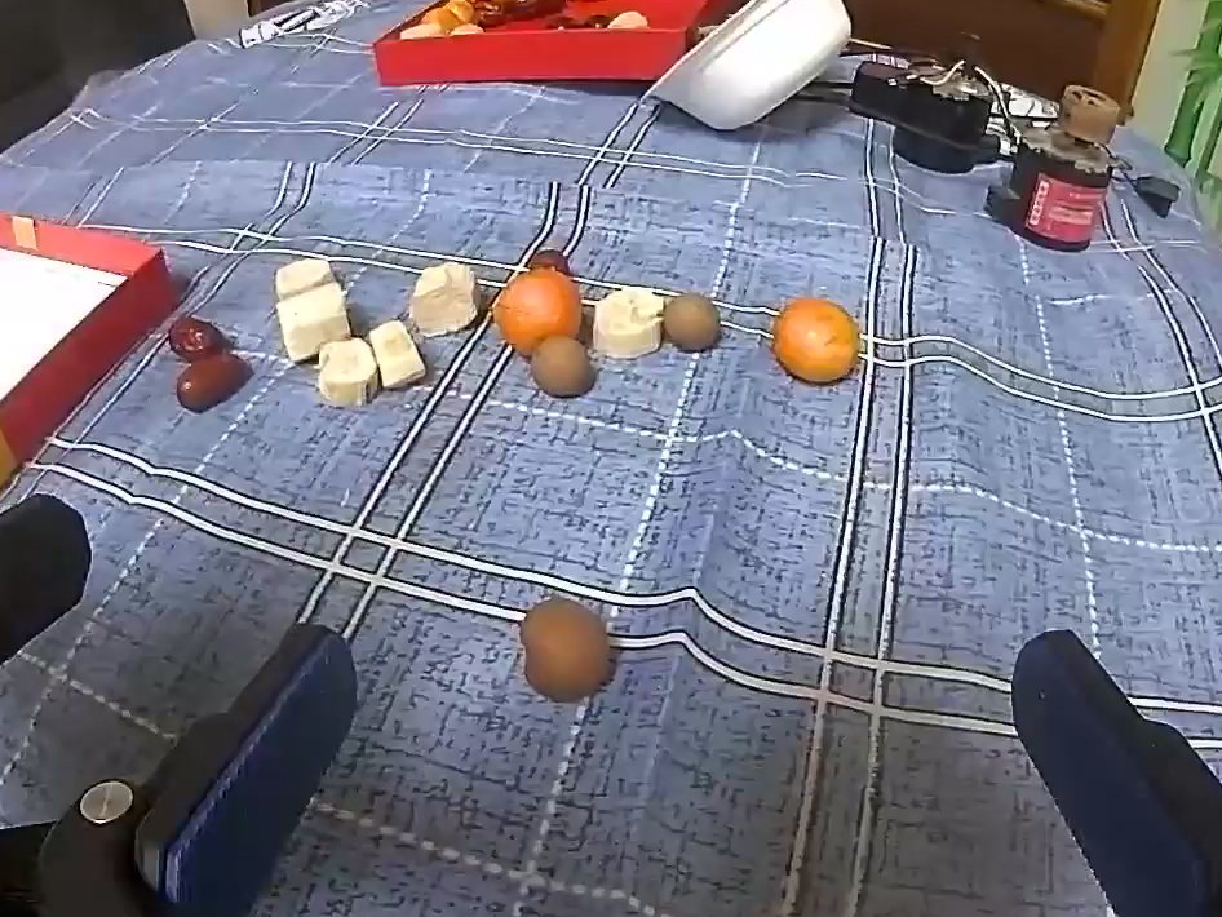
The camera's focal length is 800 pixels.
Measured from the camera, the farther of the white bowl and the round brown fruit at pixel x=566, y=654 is the white bowl.
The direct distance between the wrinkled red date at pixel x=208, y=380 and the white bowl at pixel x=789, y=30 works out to 33.8 cm.
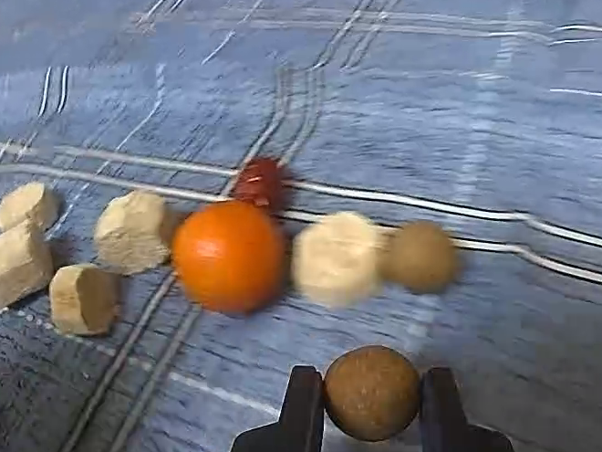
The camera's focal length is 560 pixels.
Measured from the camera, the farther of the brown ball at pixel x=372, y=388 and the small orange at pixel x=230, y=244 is the small orange.
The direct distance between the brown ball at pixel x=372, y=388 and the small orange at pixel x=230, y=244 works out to 6.7 cm.
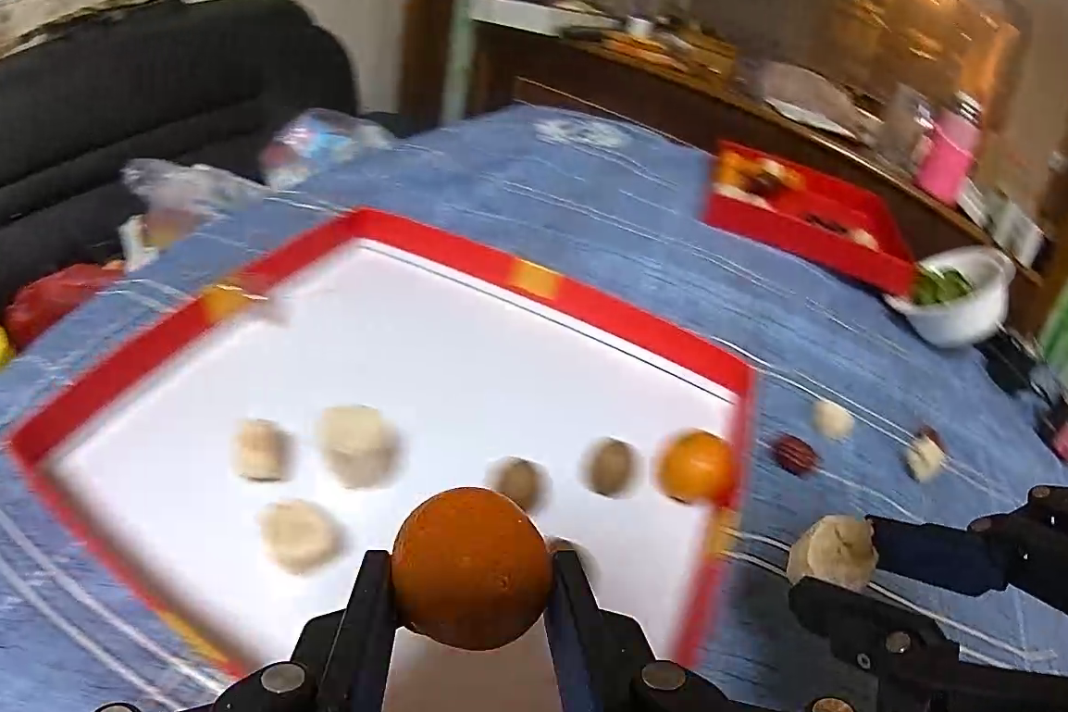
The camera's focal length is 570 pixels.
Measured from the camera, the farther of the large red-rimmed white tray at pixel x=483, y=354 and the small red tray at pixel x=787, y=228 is the small red tray.
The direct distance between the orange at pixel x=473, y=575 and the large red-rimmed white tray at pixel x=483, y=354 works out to 20.6 cm.
